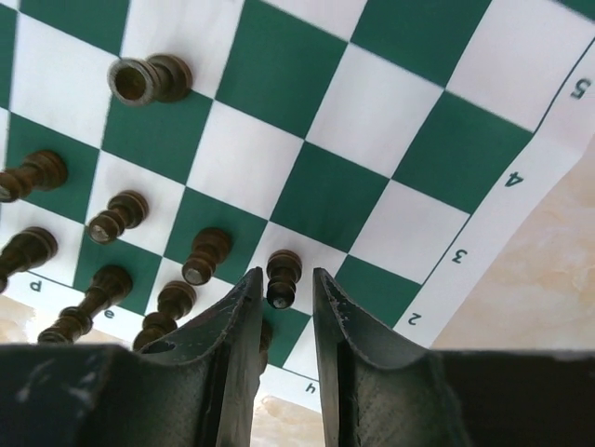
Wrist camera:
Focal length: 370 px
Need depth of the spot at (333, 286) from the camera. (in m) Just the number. 0.120
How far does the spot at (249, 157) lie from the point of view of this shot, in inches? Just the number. 5.7
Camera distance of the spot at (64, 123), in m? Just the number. 0.143
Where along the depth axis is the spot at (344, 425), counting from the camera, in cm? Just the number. 6.7
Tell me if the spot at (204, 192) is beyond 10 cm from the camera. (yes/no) Yes.
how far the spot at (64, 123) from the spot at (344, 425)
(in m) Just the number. 0.148
